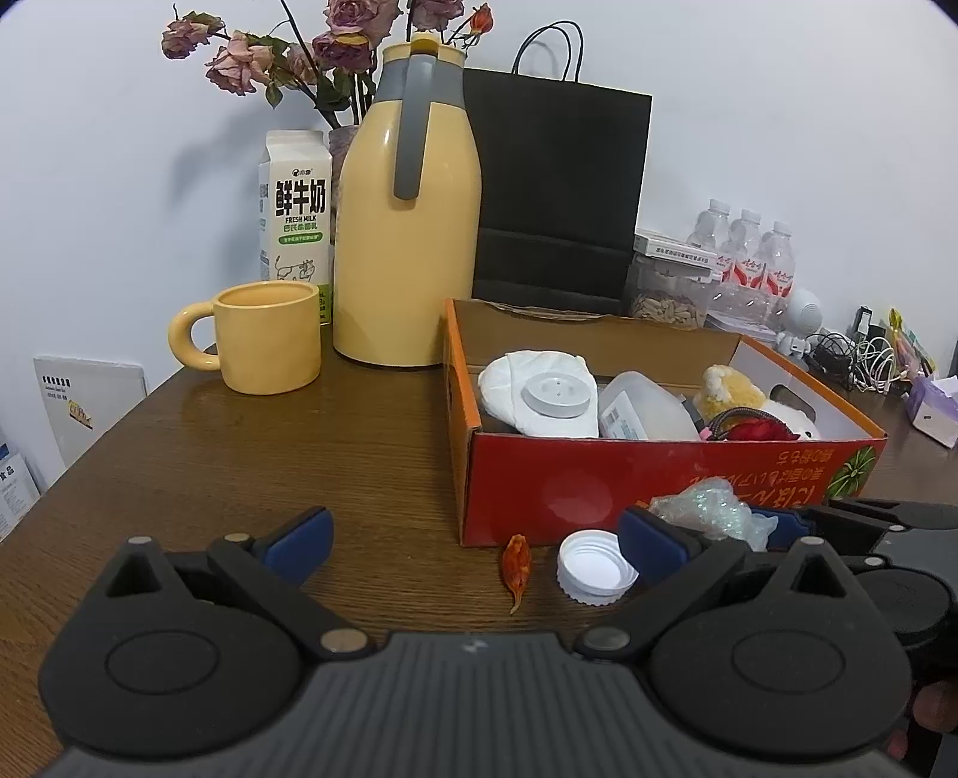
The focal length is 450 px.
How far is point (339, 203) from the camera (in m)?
0.373
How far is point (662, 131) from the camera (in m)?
0.525
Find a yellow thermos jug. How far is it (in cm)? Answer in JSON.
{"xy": [411, 240], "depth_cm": 36.1}
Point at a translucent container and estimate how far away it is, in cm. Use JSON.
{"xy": [641, 407], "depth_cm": 24.8}
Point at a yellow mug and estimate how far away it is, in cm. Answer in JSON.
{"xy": [267, 336], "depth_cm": 32.1}
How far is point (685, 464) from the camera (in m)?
0.205
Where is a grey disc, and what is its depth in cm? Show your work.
Pixel: (551, 392)
Edge pixels: (523, 386), (590, 403)
Apparent size = sqrt((590 - 523)^2 + (403 - 386)^2) = 69 px
Actual size: about 4.2 cm
Depth = focal length * actual size / apparent size = 450 * 4.2 / 69 = 27.4 cm
